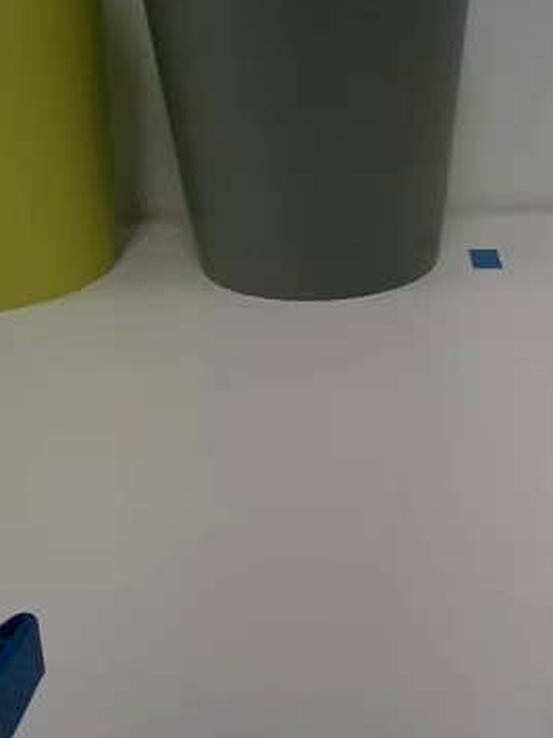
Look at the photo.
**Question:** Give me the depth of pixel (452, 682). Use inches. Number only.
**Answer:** 9

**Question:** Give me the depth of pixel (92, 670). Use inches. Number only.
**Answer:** 9

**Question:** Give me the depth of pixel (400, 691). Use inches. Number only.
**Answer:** 9

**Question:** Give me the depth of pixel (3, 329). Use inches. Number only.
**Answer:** 18

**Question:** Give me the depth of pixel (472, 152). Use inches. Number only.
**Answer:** 24

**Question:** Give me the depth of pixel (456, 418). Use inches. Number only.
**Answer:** 14

